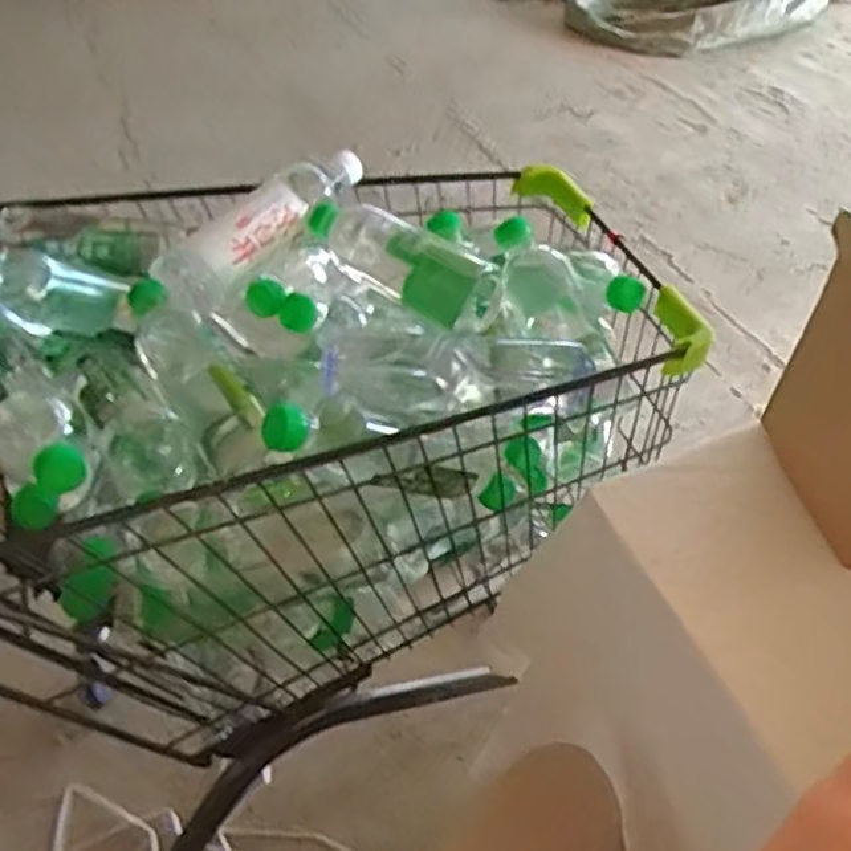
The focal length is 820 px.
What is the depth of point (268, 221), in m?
0.714
